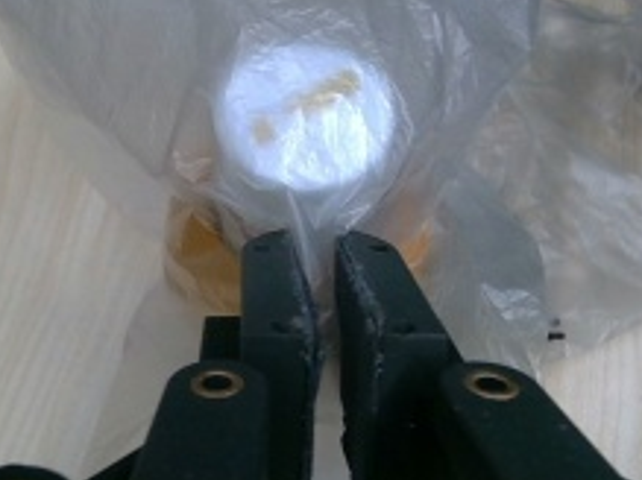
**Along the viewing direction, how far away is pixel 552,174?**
0.288 m.

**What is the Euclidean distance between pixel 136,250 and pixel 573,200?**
0.189 m.

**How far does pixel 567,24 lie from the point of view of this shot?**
0.316 m.

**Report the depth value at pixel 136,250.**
0.269 m.

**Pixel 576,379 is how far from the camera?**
0.258 m.

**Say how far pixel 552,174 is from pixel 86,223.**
0.205 m.

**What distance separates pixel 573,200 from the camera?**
0.285 m.

